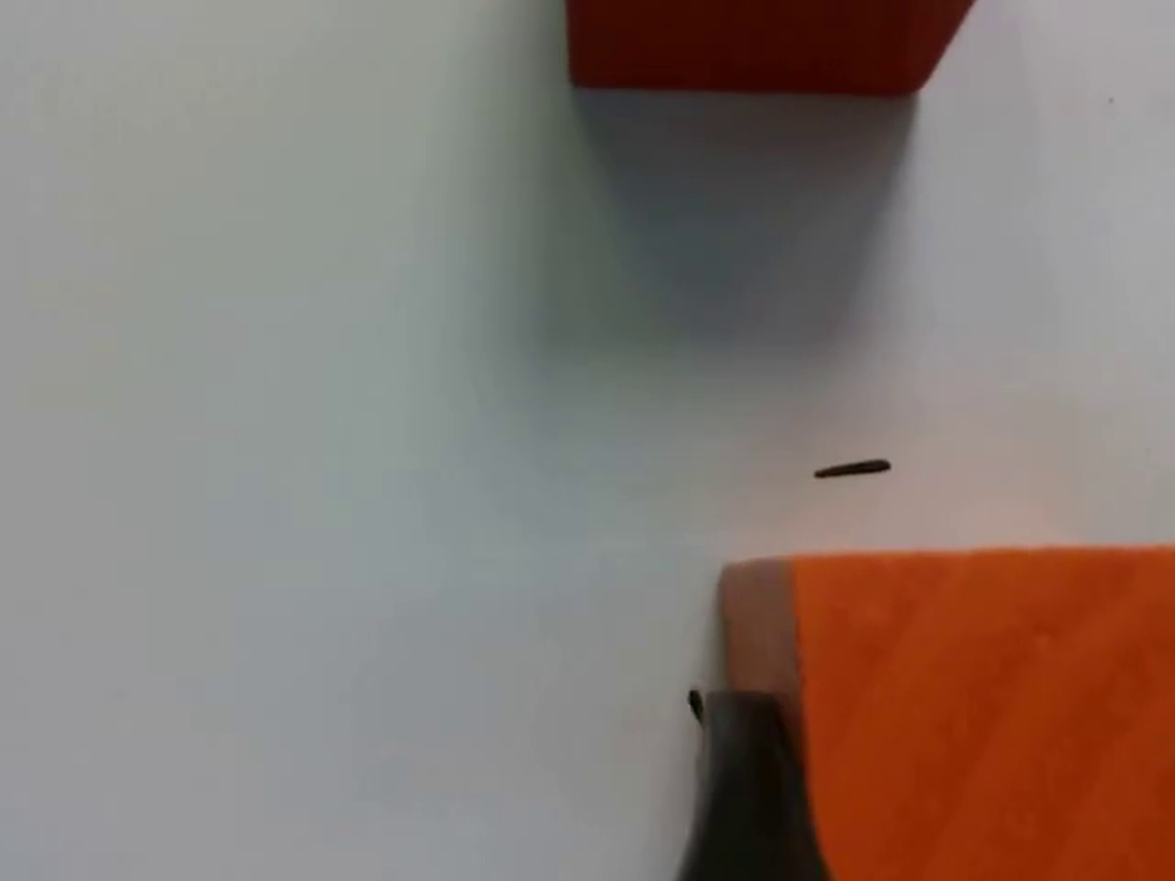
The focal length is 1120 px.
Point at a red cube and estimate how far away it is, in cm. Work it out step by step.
Location: (858, 46)
Edge pixels: (570, 47), (944, 47)
Size in pixels = 944 − 570 = 374 px
True size ≈ 4.7 cm
Distance = focal length × true size / size in pixels = 1120 × 4.7 / 374 = 14.1 cm
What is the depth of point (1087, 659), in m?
0.094
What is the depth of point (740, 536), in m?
0.150
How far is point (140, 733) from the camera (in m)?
0.147
